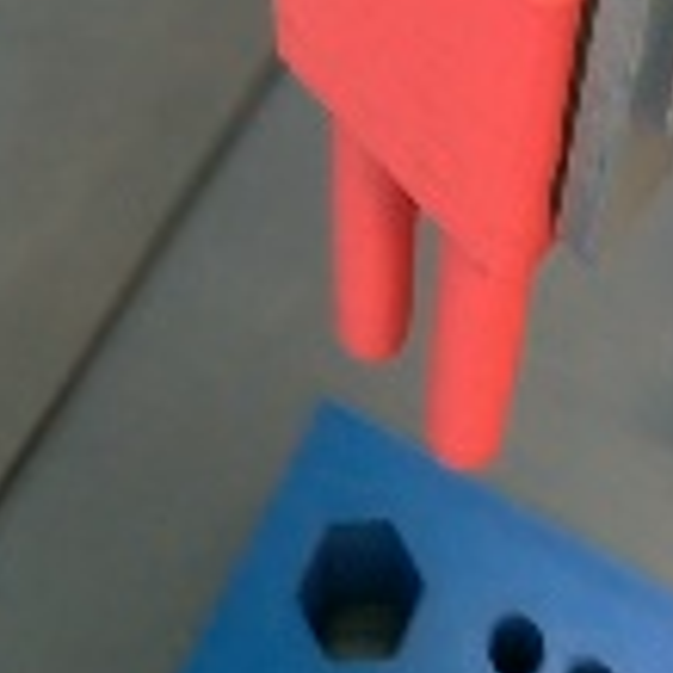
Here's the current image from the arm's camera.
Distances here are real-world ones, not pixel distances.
d(point column 503, row 311, point column 472, row 595) ... 18cm
farthest of point column 231, row 213 and point column 472, row 595 ... Point column 231, row 213
dist point column 663, row 83 to point column 231, row 213 ... 39cm
spatial distance point column 608, row 361 to point column 484, row 293 ... 28cm
estimated depth of point column 484, row 293 ... 17cm
